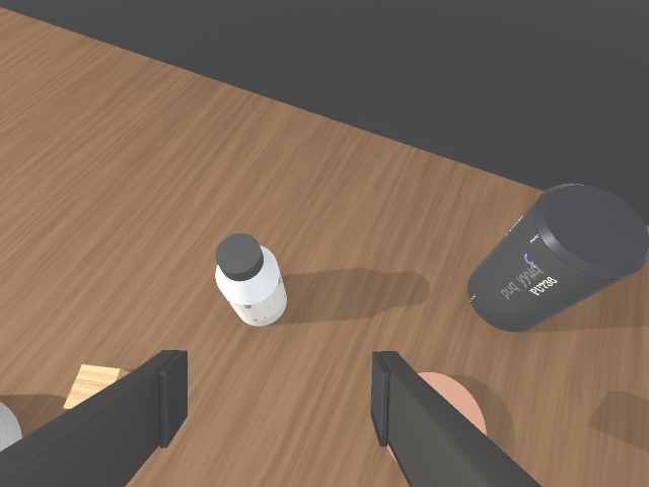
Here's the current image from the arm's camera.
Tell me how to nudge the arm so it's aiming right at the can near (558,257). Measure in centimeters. right 15.3, then up 3.7
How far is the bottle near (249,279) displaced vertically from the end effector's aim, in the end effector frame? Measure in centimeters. up 1.8
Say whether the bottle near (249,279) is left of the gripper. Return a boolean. true
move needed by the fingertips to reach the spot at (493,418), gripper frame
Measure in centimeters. right 14.9, then down 9.2, then forward 12.7
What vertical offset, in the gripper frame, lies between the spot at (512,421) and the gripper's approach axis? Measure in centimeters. down 9.4
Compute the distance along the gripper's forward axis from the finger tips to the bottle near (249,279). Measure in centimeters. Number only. 11.3
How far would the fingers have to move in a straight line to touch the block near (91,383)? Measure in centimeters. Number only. 20.3
